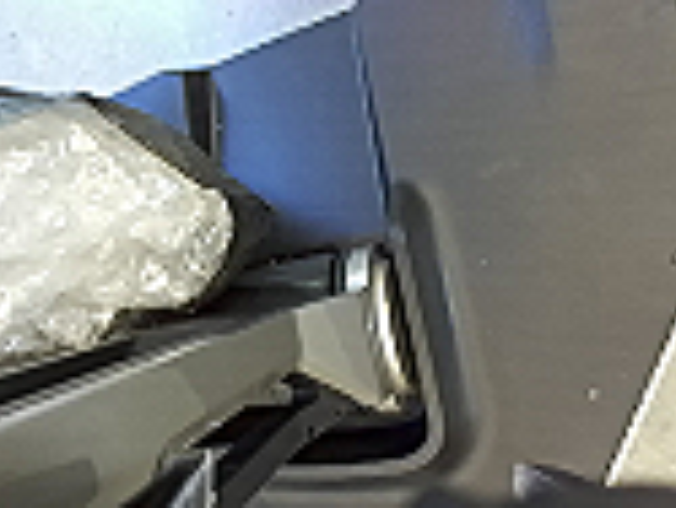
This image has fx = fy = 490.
[request] Depth estimate for the surface at (462, 316), please. (in inches) Answer in a sentence.
[reply] The surface at (462, 316) has a depth from the camera of 14.6 inches.
[request] Find the difference in distance from the camera, the surface at (478, 143) versus the surface at (240, 397). (in inches) Answer in a sentence.
[reply] From the viewpoint, the surface at (478, 143) is farther than the surface at (240, 397) by approximately 6.7 inches.
[request] How far away from the viewer does the surface at (375, 332) sit, in inches? Answer in a sentence.
[reply] The surface at (375, 332) is at a depth of 12.9 inches.
